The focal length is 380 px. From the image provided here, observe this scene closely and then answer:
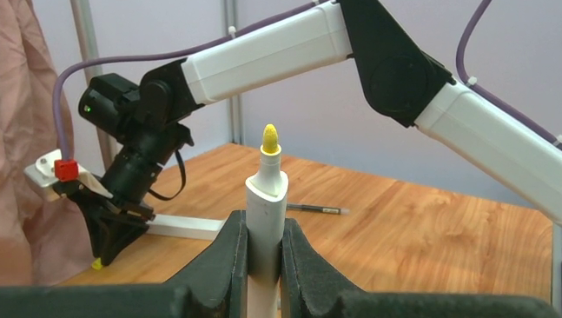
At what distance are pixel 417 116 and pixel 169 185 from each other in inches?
20.67

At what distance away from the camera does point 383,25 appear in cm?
34.0

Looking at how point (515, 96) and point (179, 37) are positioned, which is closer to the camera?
point (515, 96)

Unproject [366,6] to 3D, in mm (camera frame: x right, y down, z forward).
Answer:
(75, -134, 339)

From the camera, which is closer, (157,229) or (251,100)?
(157,229)

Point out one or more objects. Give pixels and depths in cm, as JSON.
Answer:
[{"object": "yellow-tip pen", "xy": [267, 196], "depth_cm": 10.6}]

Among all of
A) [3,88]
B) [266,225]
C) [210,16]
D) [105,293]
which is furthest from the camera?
[210,16]

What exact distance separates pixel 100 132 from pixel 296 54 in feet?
1.05

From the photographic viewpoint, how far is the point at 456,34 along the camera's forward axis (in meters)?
0.69

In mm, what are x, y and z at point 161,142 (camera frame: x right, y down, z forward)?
(-145, -19, 454)

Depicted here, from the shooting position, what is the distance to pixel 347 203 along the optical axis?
0.67 m

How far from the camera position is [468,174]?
745 millimetres

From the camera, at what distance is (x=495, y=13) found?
0.65 metres

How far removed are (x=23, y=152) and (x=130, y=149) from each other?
0.379 feet

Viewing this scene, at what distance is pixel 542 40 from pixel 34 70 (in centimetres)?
75.6

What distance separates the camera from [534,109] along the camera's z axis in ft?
2.17

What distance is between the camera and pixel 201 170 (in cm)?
81.0

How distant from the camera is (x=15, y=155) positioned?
1.308 feet
